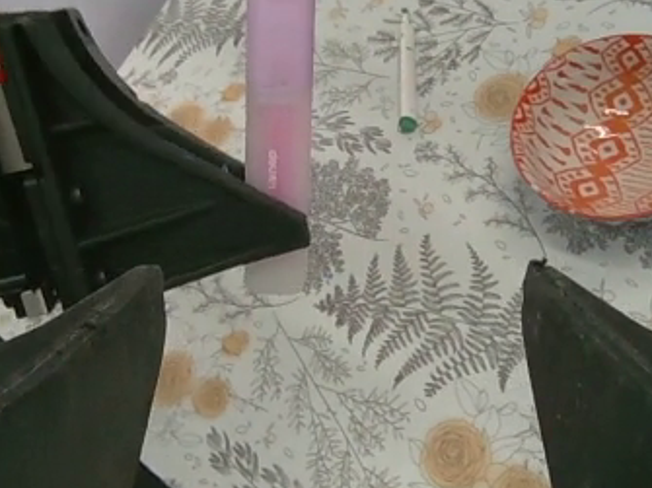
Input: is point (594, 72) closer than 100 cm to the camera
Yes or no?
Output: yes
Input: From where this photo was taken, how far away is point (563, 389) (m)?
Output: 0.122
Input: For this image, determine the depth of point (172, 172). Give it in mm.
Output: 262
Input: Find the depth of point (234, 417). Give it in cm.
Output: 51.2
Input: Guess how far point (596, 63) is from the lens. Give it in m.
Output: 0.442
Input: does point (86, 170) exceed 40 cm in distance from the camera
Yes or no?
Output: no
